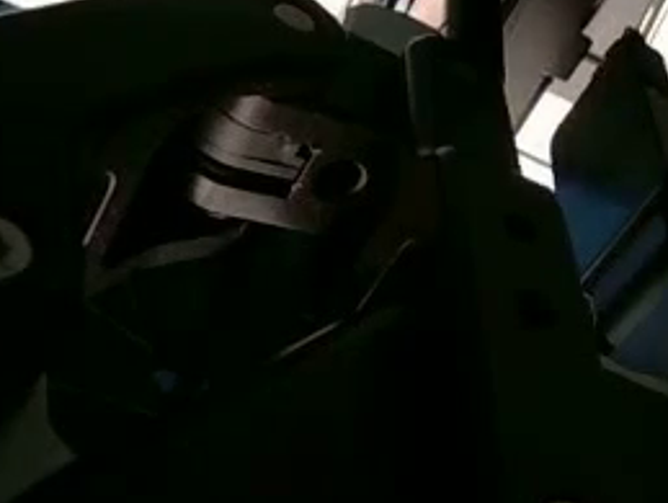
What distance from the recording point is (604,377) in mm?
78

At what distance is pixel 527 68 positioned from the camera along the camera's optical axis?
0.158m

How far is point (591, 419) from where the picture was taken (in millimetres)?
74

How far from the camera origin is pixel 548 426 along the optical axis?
0.236 ft

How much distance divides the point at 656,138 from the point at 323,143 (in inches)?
1.79

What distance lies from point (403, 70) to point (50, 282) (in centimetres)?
5.7

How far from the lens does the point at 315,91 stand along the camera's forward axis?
0.109 metres

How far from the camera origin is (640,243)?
124mm

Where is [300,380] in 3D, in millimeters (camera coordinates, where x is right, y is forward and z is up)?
(-2, 80, -10)

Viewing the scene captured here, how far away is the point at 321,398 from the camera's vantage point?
79mm

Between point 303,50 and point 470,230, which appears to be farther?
point 303,50

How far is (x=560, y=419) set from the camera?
7.3cm

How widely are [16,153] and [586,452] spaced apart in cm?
4.8

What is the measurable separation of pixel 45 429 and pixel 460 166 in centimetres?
4.2

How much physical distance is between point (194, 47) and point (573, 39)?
76 mm

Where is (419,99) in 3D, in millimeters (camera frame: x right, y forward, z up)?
(9, 107, 16)

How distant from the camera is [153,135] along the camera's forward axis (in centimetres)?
9.7

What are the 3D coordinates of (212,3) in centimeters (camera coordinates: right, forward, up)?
(-1.3, 10.7, 2.6)

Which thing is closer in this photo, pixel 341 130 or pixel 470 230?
pixel 470 230

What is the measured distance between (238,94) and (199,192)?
0.013 m
